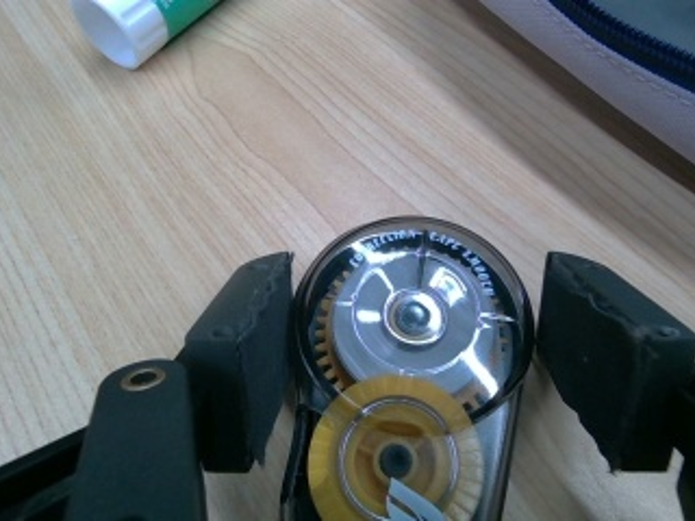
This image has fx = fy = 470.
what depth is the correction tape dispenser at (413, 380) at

It's about 7.6 centimeters away.

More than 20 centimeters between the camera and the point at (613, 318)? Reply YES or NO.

NO

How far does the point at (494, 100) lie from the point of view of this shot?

Roughly 14.6 centimeters from the viewpoint.

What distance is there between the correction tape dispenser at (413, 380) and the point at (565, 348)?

About 2.8 centimeters.

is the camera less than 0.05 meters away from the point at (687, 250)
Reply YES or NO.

NO

